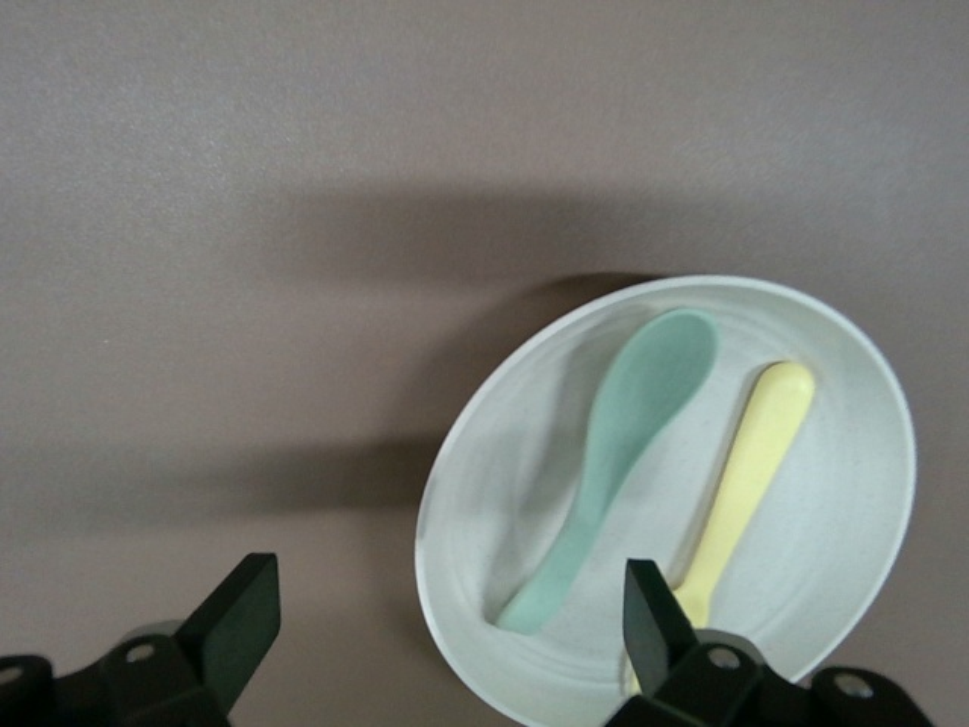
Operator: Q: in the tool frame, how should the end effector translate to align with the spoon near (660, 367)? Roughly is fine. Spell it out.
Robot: right by seventy-one millimetres; up by fifty-nine millimetres
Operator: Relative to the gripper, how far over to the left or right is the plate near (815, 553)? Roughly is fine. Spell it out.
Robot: right by one hundred fifty-six millimetres
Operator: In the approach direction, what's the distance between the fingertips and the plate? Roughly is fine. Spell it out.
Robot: ninety-four millimetres
